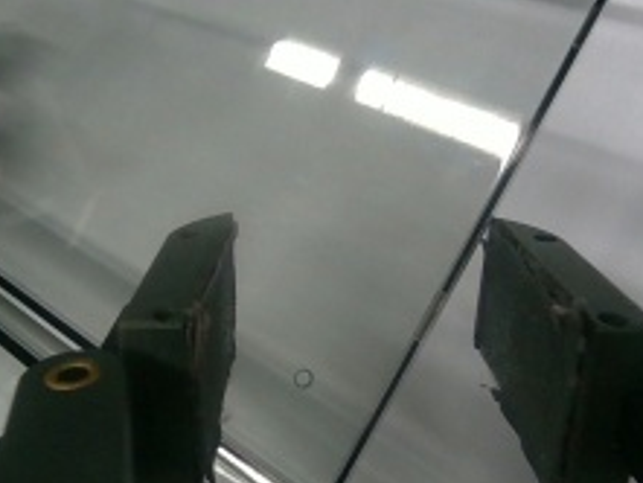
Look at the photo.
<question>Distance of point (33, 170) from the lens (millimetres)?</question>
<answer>200 millimetres</answer>
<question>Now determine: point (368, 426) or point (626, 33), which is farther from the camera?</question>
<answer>Point (626, 33)</answer>
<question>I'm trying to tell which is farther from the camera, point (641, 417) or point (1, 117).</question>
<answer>Point (1, 117)</answer>
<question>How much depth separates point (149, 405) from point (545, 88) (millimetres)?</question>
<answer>93 millimetres</answer>
